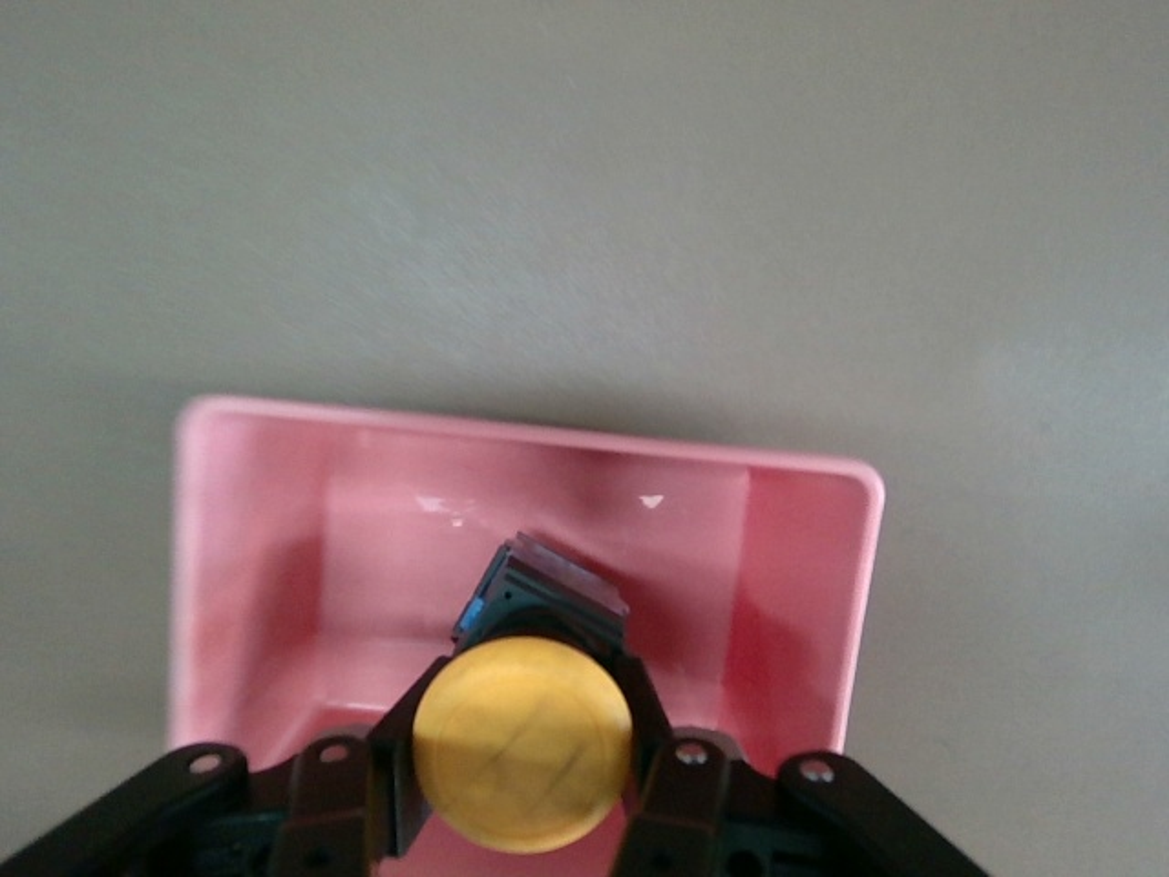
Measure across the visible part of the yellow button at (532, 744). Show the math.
Real size ~ 3.8 cm
Opposite edges: (413, 744), (629, 744)
Size in pixels = 629 - 413 = 216 px
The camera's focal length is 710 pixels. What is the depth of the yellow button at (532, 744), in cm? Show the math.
Distance from the camera = focal length * real size / size in pixels = 710 * 3.8 / 216 = 12.5 cm
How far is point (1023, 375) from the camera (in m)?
0.224
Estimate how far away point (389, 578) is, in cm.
21.9
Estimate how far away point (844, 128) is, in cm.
21.2
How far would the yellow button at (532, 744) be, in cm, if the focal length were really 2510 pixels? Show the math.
Distance from the camera = focal length * real size / size in pixels = 2510 * 3.8 / 216 = 44.2 cm
